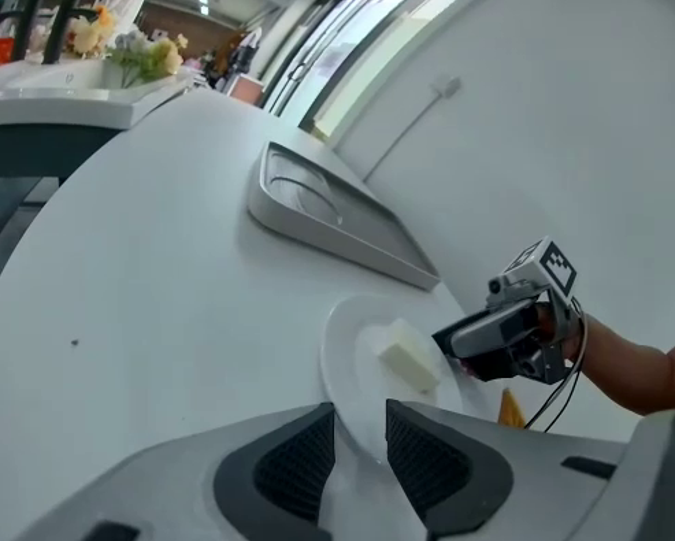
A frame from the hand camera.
### Looking at this photo, what's the depth of the food at (404, 358)? (in mm)
It's roughly 143 mm from the lens.

### Looking at this photo, what's the depth of the spot at (178, 404)? (in mm)
It's roughly 68 mm from the lens.

### Looking at this photo, what's the depth of the spot at (223, 404)? (in mm)
It's roughly 79 mm from the lens.

### Looking at this photo, what's the depth of the plate at (355, 362)? (in mm)
It's roughly 134 mm from the lens.

### Looking at this photo, what's the depth of the spot at (327, 254)? (in mm)
It's roughly 223 mm from the lens.

### Looking at this photo, what's the depth of the spot at (319, 128)? (in mm)
It's roughly 1691 mm from the lens.

### Can you tell if the spot at (363, 230) is closer to the camera than the spot at (466, 169)? Yes or no?
yes

### Tell me the distance from the camera to the spot at (434, 237). (in mm)
About 632 mm from the camera.

